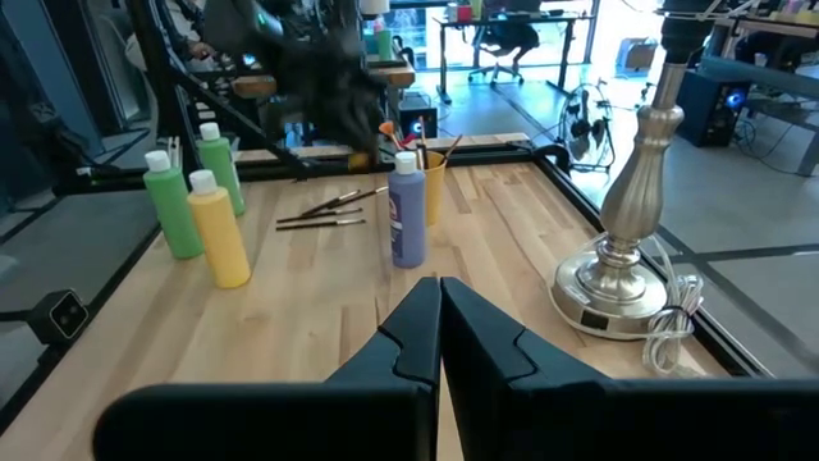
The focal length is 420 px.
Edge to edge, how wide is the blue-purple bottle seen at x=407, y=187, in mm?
Approximately 47 mm.
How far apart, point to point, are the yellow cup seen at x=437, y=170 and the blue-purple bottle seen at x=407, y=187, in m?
Approximately 0.122 m.
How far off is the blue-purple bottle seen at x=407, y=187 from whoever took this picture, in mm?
Approximately 532 mm.
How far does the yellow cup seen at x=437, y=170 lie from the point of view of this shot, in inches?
Approximately 25.2 in.
